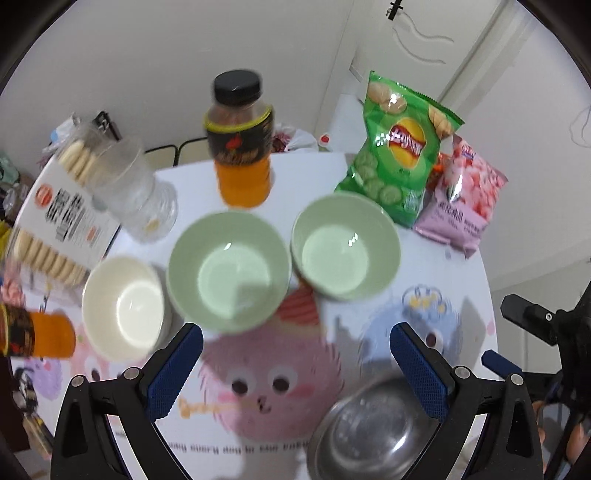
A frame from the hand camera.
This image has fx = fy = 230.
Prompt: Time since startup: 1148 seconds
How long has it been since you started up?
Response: It has been 1148 seconds since startup.

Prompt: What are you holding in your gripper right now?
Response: Nothing

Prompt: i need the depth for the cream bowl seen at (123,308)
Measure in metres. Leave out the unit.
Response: 0.220

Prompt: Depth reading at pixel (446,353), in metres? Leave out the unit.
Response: 0.259

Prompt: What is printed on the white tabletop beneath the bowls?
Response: It has cartoon characters printed on it, including a pink one with big round eyes.

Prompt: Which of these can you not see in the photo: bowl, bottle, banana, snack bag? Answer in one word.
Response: Banana

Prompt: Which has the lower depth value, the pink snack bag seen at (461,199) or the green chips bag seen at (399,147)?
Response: green chips bag

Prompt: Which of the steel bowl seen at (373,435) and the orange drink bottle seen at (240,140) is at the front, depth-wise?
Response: orange drink bottle

